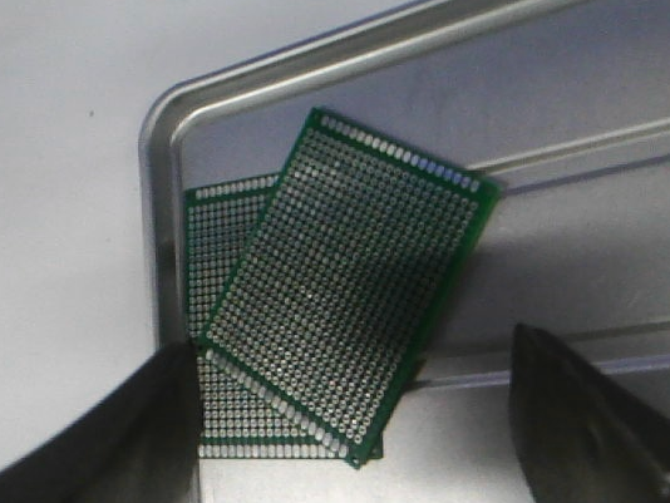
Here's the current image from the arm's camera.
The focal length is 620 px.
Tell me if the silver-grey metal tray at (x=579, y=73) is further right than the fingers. yes
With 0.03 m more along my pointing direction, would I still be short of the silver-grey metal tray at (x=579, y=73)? yes
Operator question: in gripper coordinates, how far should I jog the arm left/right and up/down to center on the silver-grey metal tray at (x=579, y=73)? right: 0.057 m and up: 0.048 m
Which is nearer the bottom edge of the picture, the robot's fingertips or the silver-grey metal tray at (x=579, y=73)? the robot's fingertips
